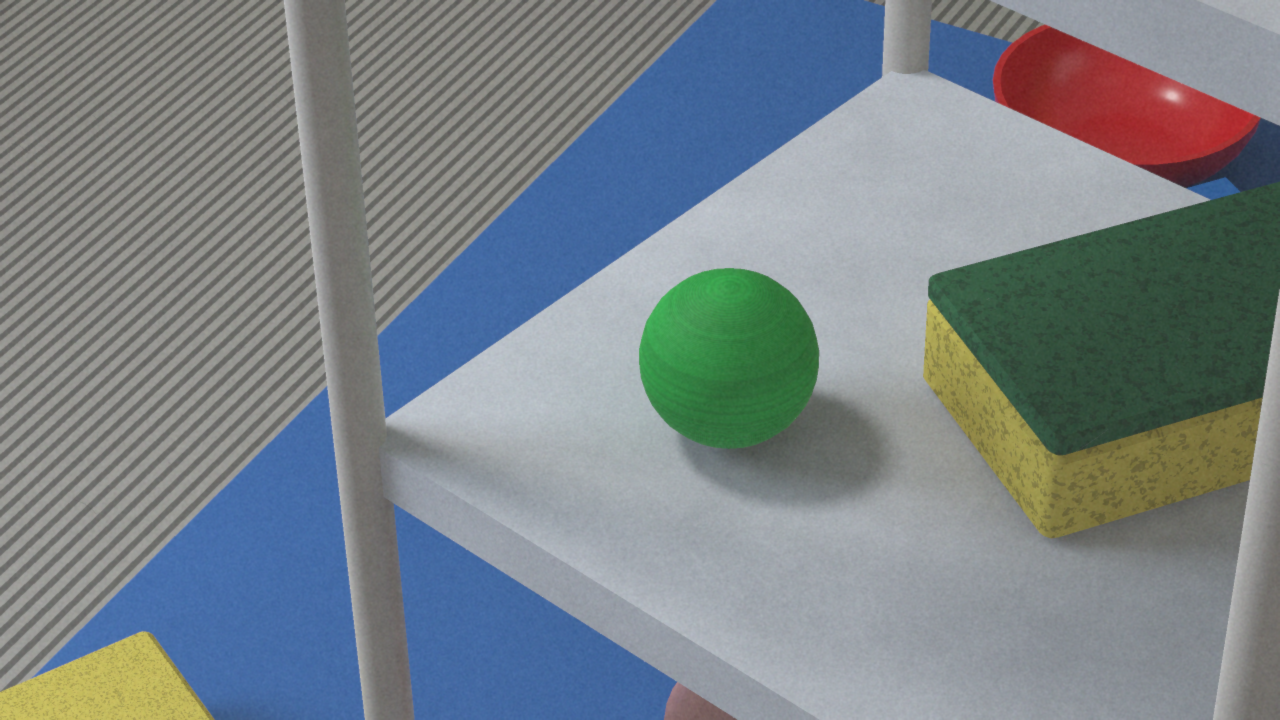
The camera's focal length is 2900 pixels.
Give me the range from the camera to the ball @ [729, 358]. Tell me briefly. It's 2.2 feet away.
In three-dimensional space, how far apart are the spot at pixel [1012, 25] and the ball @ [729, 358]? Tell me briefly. Close to 6.1 feet.
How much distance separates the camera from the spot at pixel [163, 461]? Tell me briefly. Depth: 6.7 feet.
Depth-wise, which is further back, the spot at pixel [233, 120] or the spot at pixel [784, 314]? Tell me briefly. My answer is the spot at pixel [233, 120].
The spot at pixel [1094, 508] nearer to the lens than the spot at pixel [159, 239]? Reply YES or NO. YES
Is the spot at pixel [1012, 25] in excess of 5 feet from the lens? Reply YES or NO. YES
